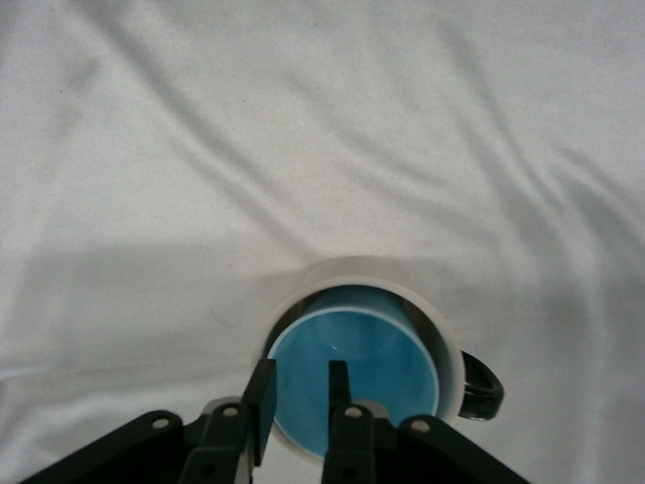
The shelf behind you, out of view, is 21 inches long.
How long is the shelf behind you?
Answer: 21 inches
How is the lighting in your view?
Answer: Rather dim, with soft shadows
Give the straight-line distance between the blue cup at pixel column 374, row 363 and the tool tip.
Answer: 0.083 metres
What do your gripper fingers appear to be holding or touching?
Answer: They appear to be at the rim of a blue cup.
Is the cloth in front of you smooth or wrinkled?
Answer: Wrinkled
